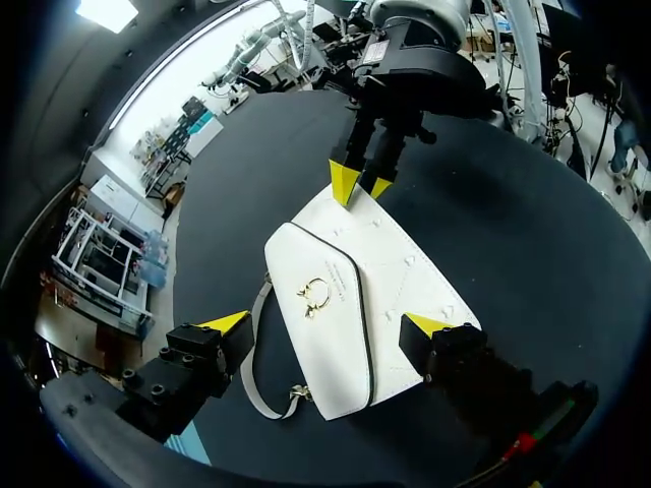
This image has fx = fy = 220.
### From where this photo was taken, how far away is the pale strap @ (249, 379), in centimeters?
22.2

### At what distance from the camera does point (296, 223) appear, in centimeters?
24.3

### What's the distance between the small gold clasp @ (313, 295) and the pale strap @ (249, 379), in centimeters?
16.2

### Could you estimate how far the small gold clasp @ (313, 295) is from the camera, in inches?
7.0

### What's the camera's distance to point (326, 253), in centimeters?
19.1

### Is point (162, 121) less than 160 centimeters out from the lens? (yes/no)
no

